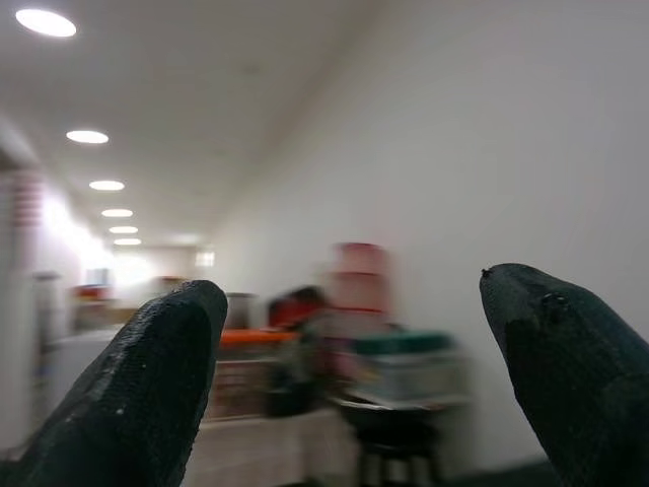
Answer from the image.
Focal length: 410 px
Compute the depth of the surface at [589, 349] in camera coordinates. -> 0.065 meters.
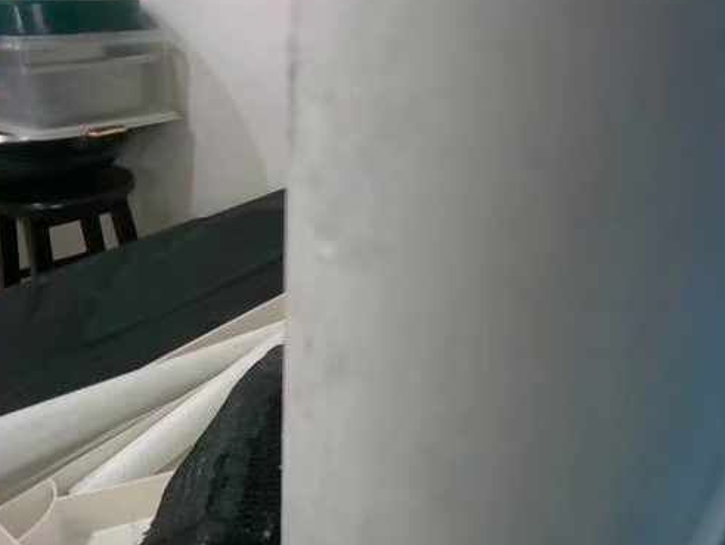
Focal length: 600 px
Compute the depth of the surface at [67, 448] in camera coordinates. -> 0.370 meters.
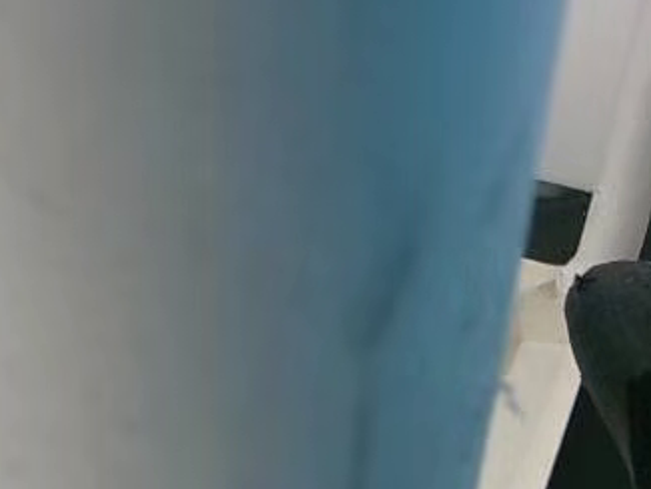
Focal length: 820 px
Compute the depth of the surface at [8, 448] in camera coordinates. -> 0.062 meters.
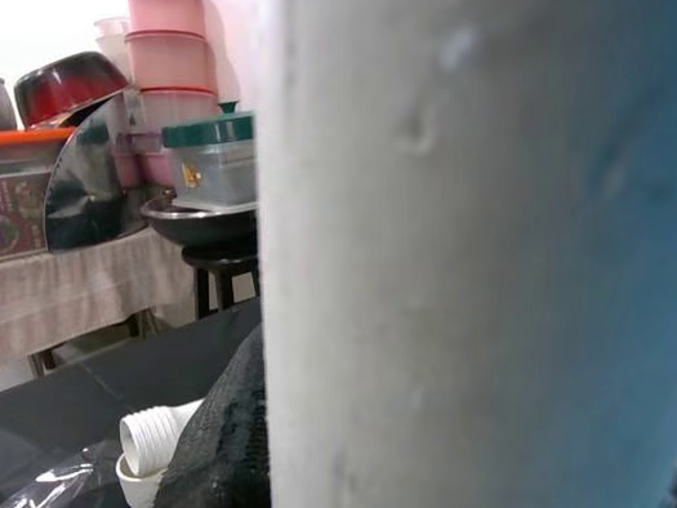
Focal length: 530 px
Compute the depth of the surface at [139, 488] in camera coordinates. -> 0.386 meters.
